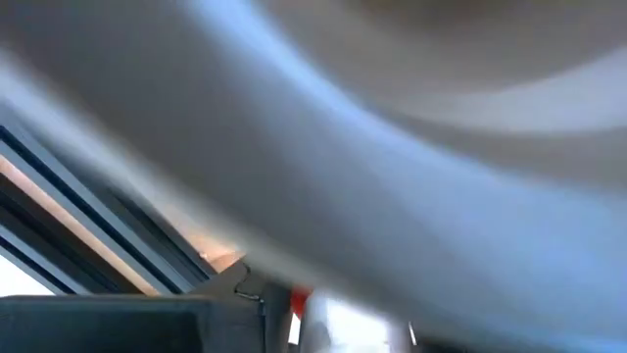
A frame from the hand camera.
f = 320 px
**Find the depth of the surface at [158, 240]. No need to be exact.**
7 in

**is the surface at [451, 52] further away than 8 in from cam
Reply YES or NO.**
NO

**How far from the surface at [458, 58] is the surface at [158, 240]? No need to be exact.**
7 in

